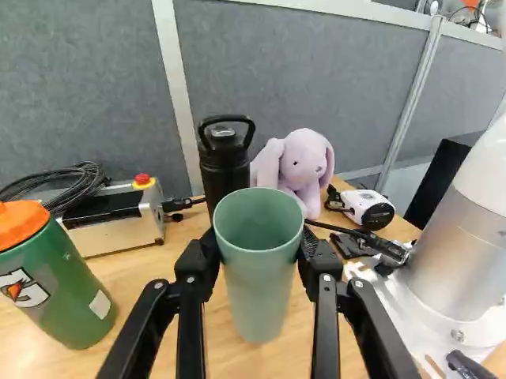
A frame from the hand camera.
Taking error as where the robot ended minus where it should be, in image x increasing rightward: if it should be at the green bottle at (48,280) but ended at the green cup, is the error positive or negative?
Positive.
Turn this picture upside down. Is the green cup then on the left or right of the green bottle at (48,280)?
Left.
